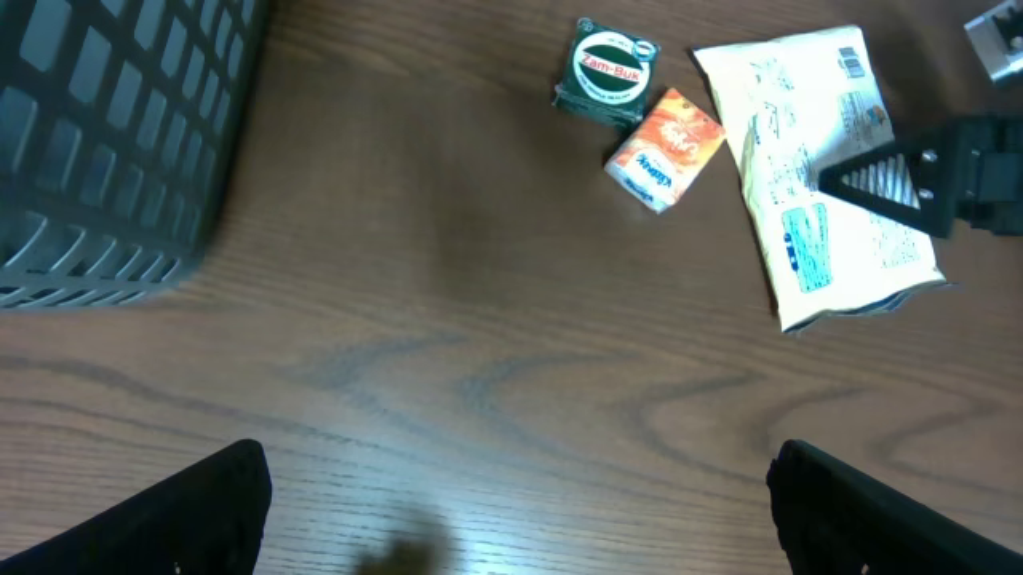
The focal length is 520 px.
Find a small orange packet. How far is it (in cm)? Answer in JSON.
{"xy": [665, 152], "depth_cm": 35.6}
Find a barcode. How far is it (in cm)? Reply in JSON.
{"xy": [851, 58], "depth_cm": 40.5}
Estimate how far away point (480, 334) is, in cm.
35.7
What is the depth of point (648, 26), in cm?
40.2
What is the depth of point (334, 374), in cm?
34.4
